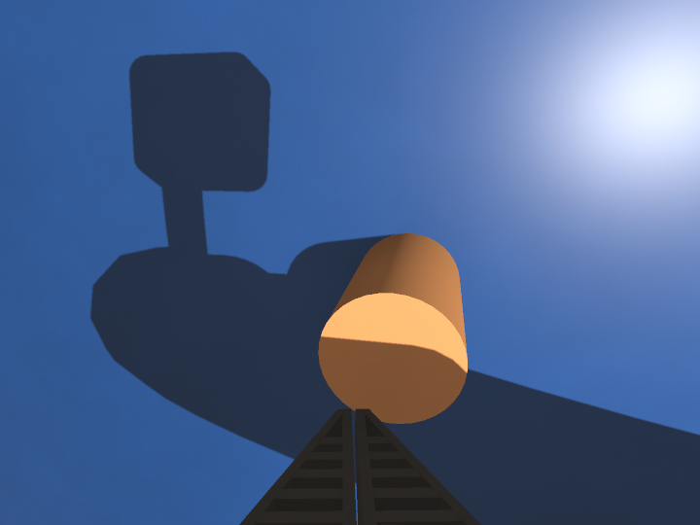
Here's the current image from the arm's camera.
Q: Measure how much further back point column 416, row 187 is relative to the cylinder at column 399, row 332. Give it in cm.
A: 4.9
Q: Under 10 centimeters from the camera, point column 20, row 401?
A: No.
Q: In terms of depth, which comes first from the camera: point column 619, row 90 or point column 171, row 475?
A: point column 619, row 90
